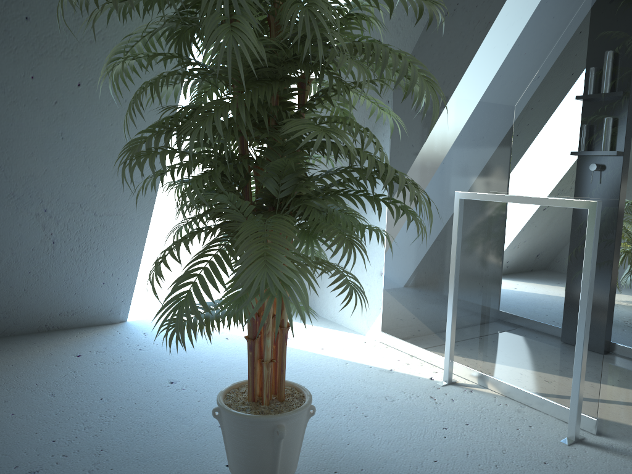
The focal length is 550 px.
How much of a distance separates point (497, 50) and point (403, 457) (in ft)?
5.45

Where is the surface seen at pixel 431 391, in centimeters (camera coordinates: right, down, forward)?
(50, 67, 236)

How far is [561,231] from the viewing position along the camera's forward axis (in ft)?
6.87

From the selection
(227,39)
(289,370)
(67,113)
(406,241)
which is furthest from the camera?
(406,241)

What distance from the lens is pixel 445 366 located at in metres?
2.45

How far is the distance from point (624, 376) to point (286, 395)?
1843 millimetres

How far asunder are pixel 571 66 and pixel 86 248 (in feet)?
7.56

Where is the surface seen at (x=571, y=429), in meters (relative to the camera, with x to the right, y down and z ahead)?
(0.91, 0.69, 1.96)

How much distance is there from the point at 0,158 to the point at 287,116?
1.34m

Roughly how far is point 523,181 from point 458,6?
0.87 m

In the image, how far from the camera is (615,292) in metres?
2.92

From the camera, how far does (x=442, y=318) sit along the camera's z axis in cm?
263

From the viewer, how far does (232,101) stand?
4.34ft

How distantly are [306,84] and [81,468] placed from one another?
134cm

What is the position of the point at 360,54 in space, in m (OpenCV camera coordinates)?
(0.10, -0.43, 1.27)

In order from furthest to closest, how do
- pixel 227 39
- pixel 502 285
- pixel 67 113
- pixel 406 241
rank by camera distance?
pixel 406 241, pixel 502 285, pixel 67 113, pixel 227 39

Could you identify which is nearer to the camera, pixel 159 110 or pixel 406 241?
pixel 159 110

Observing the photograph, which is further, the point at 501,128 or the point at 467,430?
the point at 501,128

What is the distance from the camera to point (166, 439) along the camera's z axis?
6.18ft

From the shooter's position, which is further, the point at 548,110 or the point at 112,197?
the point at 112,197

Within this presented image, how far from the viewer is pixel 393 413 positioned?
2137mm

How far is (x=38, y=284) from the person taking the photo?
9.03 feet

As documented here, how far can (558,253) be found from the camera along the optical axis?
211 centimetres
